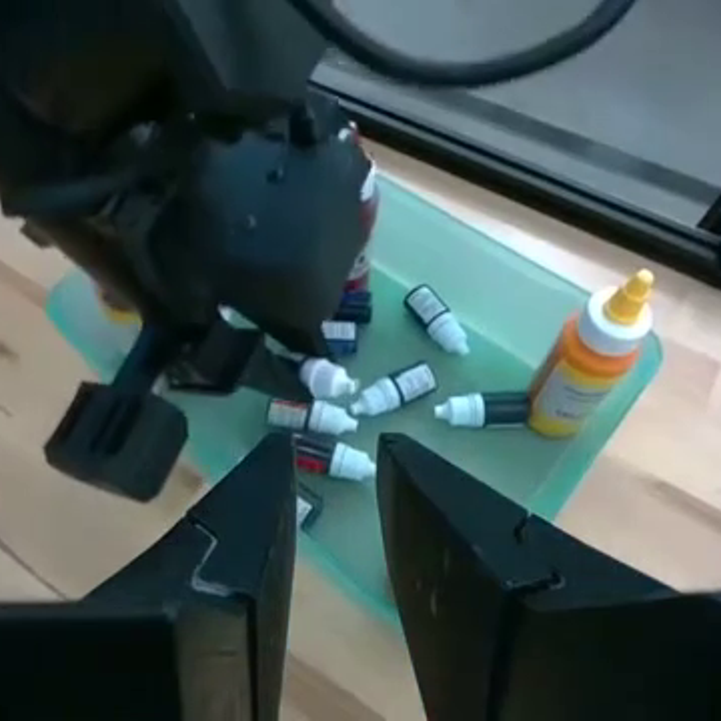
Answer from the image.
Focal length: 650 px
Operator: If an object sitting exactly at the photo's centre swapped places with the teal tray near (x=511, y=299), which way would that object move, right or left?
A. right B. left
Robot: A
Operator: Assuming x increases rightward, does the teal tray near (x=511, y=299) have a smaller x-coordinate than the image's centre pixel?
A. yes B. no
Robot: B
